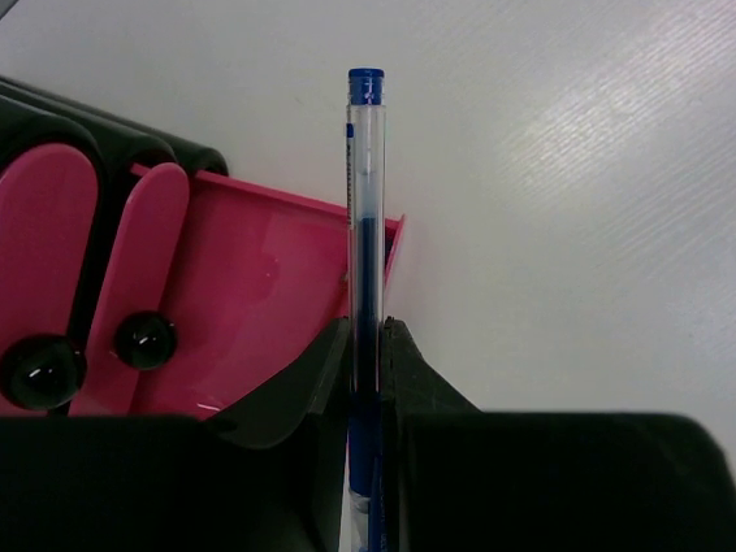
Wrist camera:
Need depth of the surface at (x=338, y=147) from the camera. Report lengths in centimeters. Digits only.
32.3
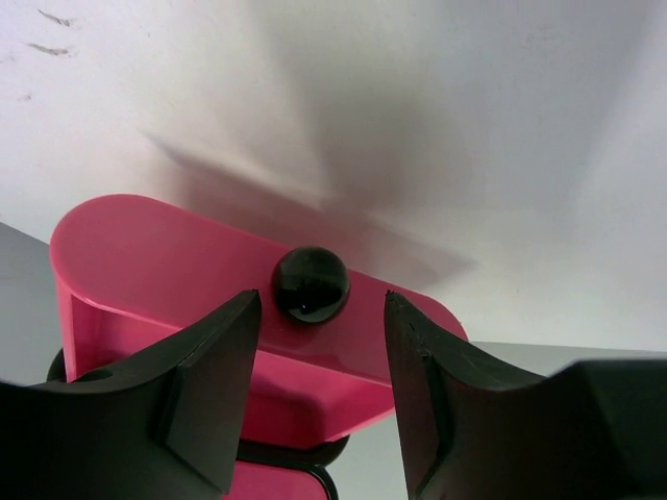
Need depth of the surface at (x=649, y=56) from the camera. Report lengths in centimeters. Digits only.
10.1
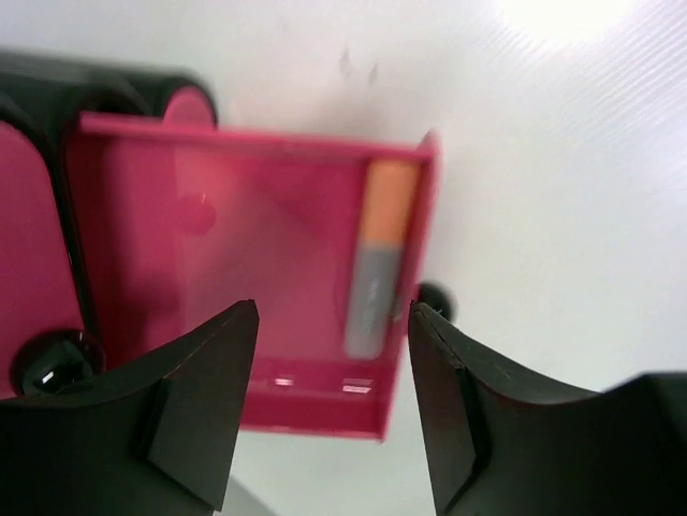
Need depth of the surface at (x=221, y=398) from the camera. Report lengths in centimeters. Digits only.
11.2
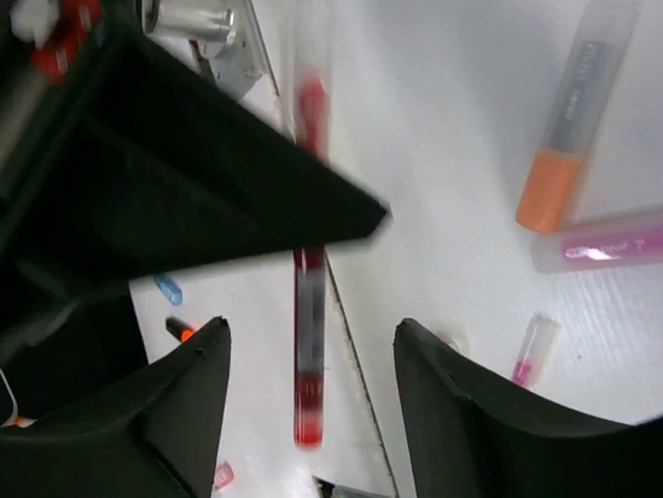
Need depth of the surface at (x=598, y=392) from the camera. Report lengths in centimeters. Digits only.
27.2
